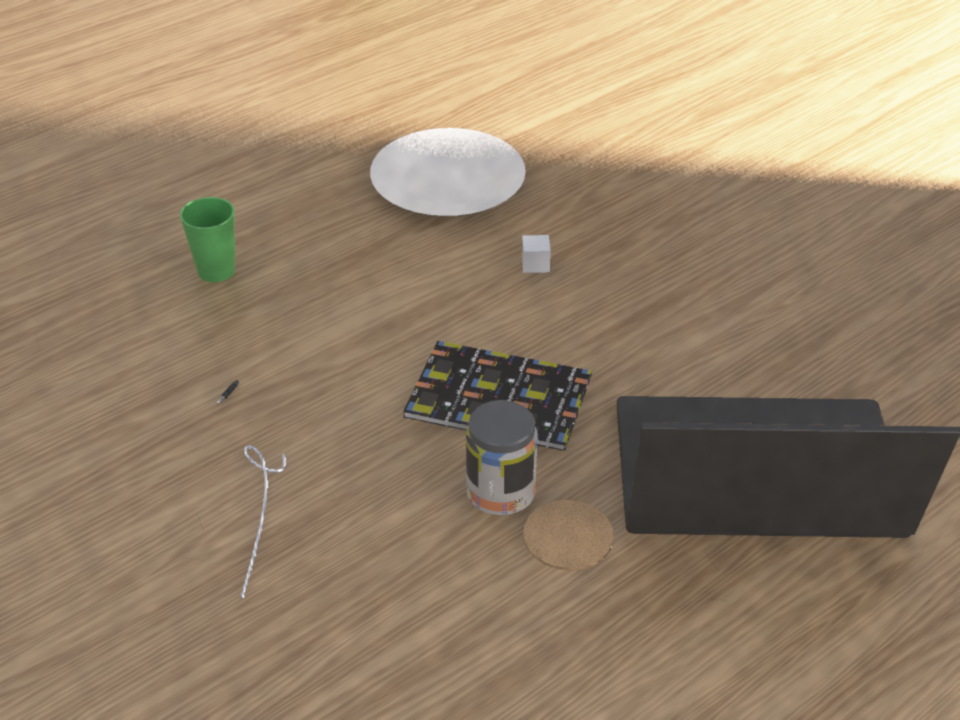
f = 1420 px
(1) Compute the norm of the vector from the plate at [447, 171] to the spot at [560, 491]. No need to be exact.
Solution: around 0.7 metres
(2) How far is the spot at [421, 384] away from the coaster at [568, 535]? No need to be exact.
Solution: around 0.3 metres
(3) How far off is the jar at [501, 457] from whoever took this picture? No need to be exact.
Solution: around 1.5 metres
(4) closer to camera: the coaster at [568, 535] or the plate at [447, 171]?
Solution: the coaster
